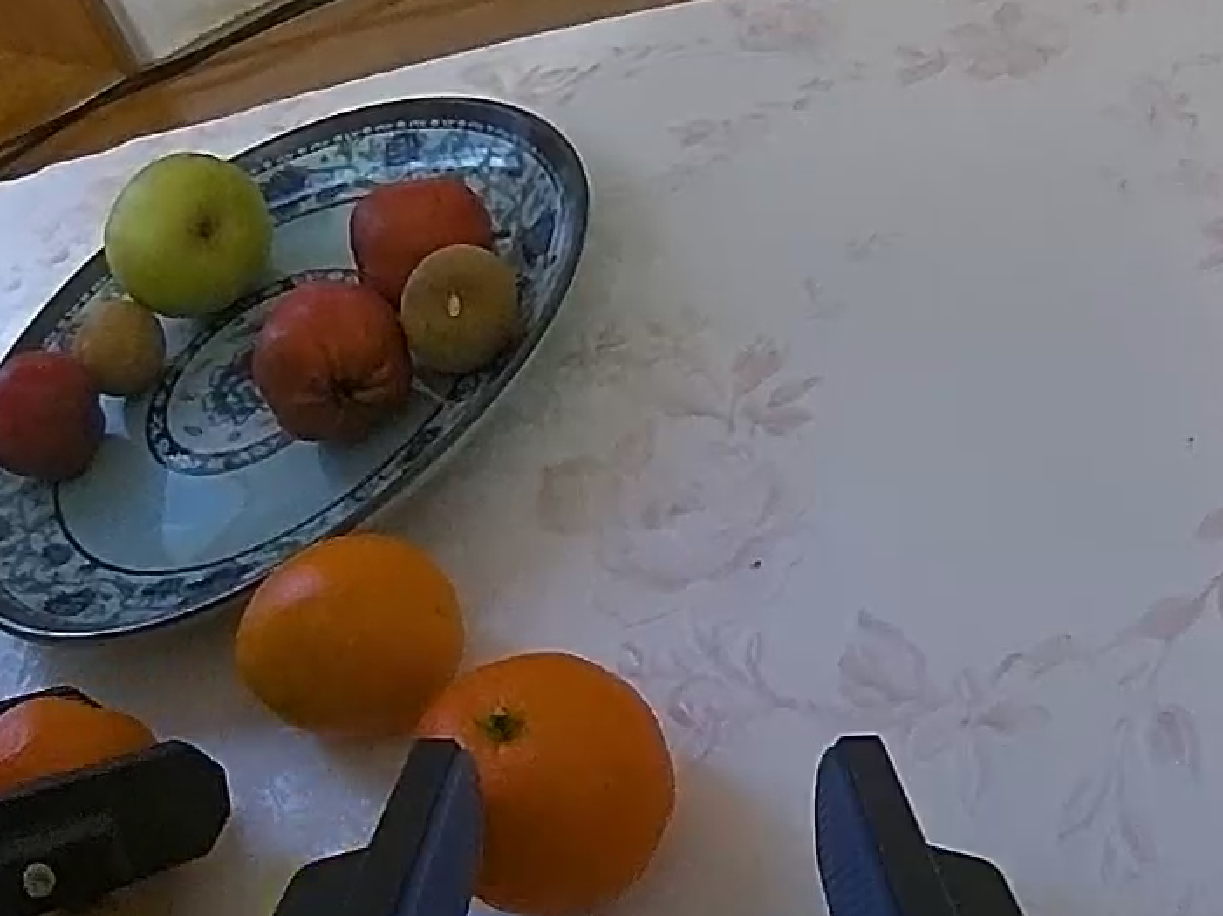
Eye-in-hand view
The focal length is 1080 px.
In this photo, of the small brown fruit at (x=124, y=348) and the brown round fruit at (x=463, y=292), the one closer to the camera is the brown round fruit.
In this photo, of the plate at (x=201, y=496) and the orange at (x=569, y=749), the one closer to the camera is the orange.
The distance from the orange at (x=569, y=749) to the plate at (x=201, y=496) is 128 mm.
